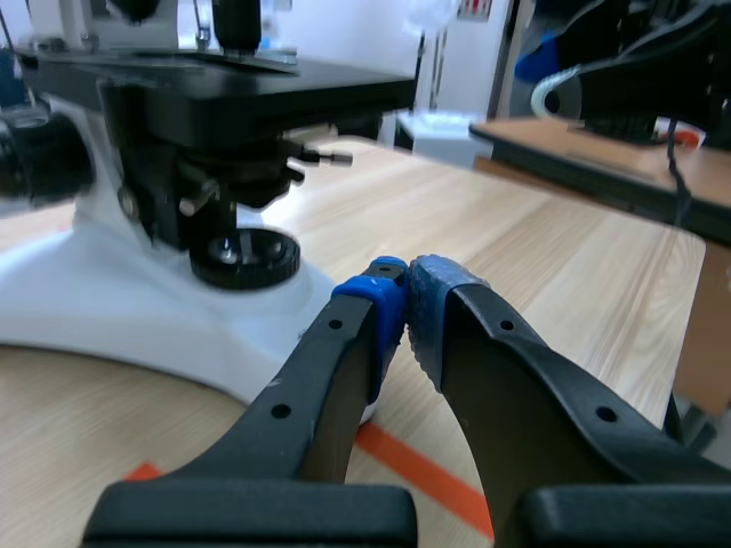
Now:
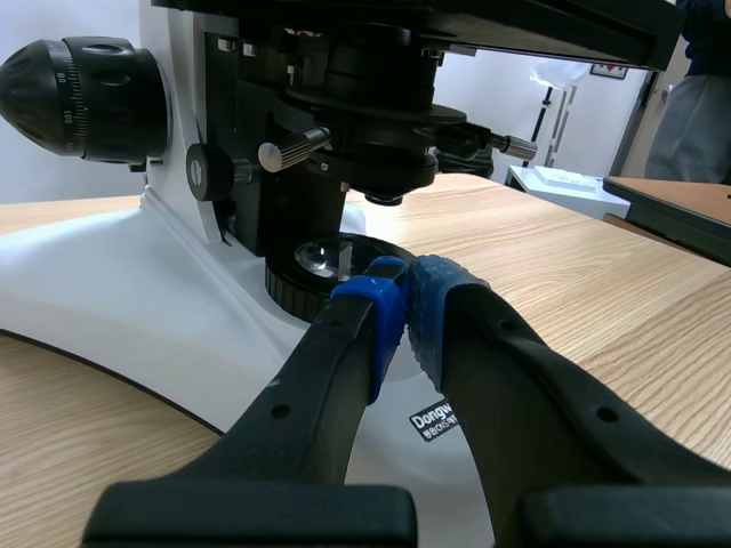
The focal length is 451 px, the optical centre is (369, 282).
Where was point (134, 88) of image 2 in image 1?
[61, 145]
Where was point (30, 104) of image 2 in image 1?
out of view
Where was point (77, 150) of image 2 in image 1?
[26, 195]
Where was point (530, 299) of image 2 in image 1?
[399, 246]
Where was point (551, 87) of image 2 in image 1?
[423, 36]
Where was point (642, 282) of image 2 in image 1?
[486, 218]
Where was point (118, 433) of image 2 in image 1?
[105, 394]
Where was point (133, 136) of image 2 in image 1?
[66, 180]
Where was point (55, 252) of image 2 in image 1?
[19, 275]
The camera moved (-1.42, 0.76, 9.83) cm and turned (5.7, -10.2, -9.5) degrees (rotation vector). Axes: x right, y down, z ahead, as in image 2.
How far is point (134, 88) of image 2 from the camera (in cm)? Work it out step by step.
Same point in image 1: (61, 145)
Lens distortion: small
Corrected for the turn = (61, 145) rotated by (-5.7, 10.2, 9.5) degrees = (192, 166)
Parallax in y = 166 - 88 = 78 px
Pixels from centre = 166 - 282 = -116 px
Depth = (focal length * move down - pixels from centre * move ahead) / parallax = (451 * 0.76 - (-116) * 9.83) / 78 = (342.76 - (-1140.28)) / 78 = 1483.04 / 78 = 19.0 cm
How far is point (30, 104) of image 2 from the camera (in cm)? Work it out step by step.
Same point in image 1: out of view, so can't triangulate
Estimated depth ≈ 18.0 cm
